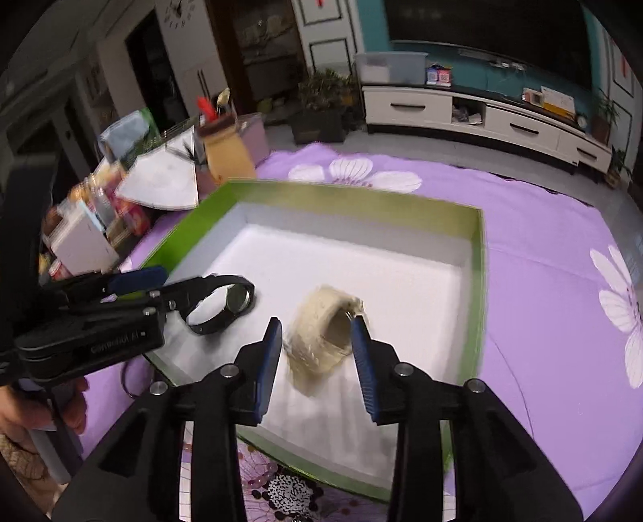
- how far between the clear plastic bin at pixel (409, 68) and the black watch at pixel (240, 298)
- ~67.2 inches.
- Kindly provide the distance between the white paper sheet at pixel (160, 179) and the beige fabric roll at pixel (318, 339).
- ~16.7 inches.
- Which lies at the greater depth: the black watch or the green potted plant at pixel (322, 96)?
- The green potted plant.
